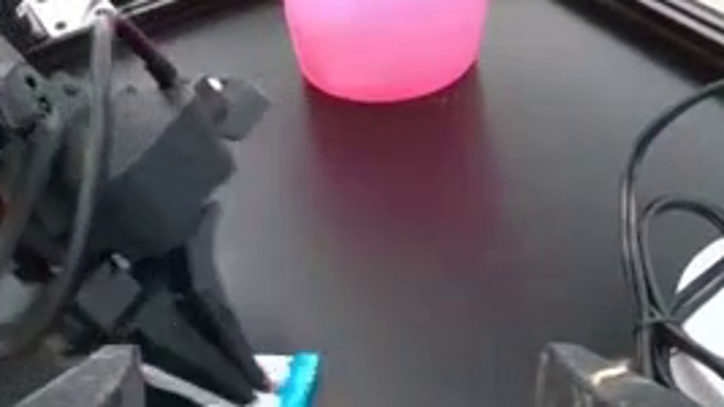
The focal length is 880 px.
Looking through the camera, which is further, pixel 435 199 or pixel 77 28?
pixel 77 28

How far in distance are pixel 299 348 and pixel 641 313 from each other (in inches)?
5.57

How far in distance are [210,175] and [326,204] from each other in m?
0.180

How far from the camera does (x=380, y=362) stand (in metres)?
0.381

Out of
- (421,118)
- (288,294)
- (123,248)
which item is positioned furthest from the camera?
(421,118)

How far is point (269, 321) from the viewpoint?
0.403 metres

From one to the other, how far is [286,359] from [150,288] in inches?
3.41

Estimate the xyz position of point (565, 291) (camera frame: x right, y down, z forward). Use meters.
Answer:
(0.090, 0.040, 0.408)

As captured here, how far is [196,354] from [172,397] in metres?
0.050

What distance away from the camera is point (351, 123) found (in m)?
0.522

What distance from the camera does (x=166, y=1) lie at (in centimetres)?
62.6

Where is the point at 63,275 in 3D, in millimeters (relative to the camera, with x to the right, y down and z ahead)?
(-98, 24, 280)

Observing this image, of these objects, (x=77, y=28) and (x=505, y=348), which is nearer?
(x=505, y=348)

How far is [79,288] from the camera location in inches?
11.97

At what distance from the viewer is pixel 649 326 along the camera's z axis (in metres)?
0.336

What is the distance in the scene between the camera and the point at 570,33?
0.583 metres

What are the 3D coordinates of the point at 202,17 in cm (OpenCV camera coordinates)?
(-11.7, -13.4, 63.4)

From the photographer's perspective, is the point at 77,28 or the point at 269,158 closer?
the point at 269,158

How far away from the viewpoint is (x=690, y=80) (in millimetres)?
532

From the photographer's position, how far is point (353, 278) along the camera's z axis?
1.387 ft

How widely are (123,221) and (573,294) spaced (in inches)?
8.36

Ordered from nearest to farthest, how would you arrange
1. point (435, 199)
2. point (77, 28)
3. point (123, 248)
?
point (123, 248) < point (435, 199) < point (77, 28)

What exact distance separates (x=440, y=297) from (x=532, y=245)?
0.055 meters
